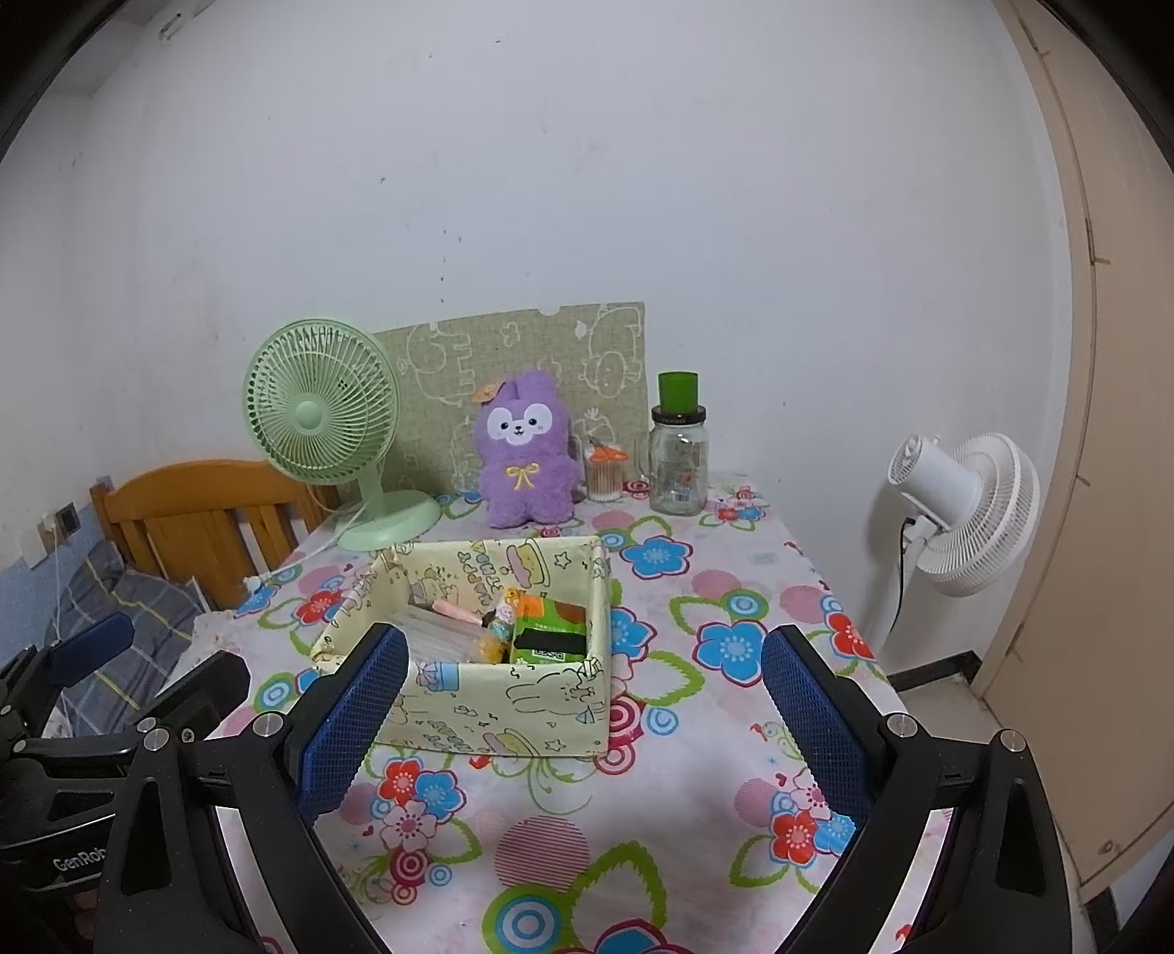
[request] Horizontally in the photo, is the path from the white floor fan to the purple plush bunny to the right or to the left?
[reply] Left.
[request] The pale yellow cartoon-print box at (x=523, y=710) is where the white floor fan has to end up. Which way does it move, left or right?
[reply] Left.
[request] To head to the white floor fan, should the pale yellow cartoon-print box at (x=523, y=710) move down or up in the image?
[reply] Up.
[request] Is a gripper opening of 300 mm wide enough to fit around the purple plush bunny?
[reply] Yep.
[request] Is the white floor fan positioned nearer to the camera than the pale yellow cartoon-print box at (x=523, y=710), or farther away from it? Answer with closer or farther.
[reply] Farther.
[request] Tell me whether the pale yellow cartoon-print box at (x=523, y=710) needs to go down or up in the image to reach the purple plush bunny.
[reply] Up.
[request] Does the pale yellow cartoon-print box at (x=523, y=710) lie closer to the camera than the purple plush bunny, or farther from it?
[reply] Closer.
